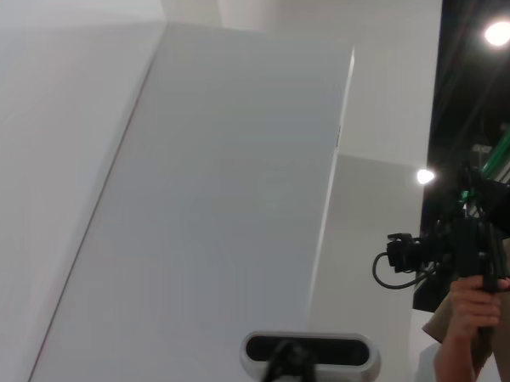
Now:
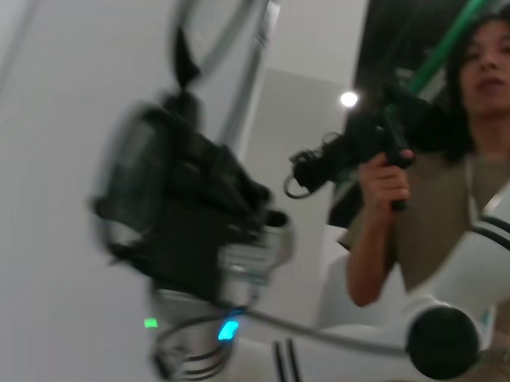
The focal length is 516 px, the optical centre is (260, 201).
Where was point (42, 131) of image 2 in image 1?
[148, 231]
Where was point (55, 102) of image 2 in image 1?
[159, 205]
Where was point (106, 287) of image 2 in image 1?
[202, 378]
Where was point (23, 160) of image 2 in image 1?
[131, 258]
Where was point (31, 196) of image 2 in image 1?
[138, 291]
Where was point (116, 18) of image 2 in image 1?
[212, 129]
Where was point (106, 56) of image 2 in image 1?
[203, 163]
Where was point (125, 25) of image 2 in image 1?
[219, 135]
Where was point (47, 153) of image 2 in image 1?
[151, 251]
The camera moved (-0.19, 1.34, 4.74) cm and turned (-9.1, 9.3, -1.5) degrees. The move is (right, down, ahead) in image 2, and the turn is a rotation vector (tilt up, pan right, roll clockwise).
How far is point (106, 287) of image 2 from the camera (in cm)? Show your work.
In image 1: (202, 378)
Lens distortion: small
Corrected for the turn = (202, 378) rotated by (9.1, -9.3, 1.5) degrees = (115, 292)
Shift in x = 115 - 106 = 9 px, too small to triangulate
Depth by eye ~ 68.7 cm
